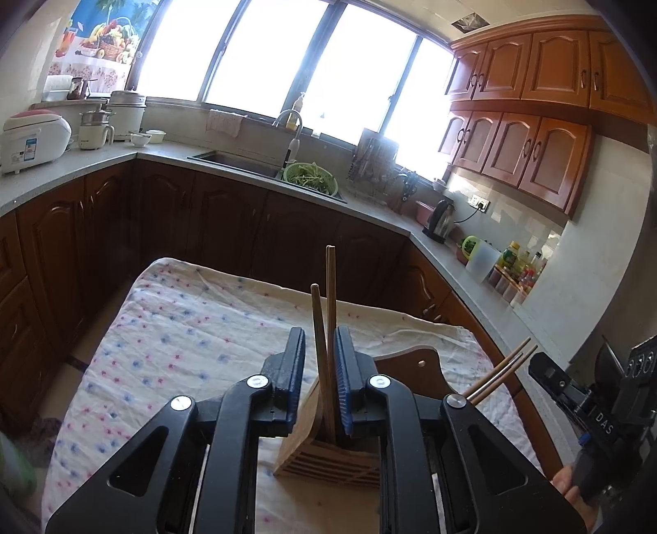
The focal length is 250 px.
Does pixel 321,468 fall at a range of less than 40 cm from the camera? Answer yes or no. Yes
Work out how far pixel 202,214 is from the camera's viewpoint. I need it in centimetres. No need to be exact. ~110 cm
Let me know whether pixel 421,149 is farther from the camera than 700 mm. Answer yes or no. Yes
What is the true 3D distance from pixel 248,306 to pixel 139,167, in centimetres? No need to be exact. ~105 cm
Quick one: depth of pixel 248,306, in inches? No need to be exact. ~17 in
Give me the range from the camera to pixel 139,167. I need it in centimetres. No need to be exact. ~93 cm
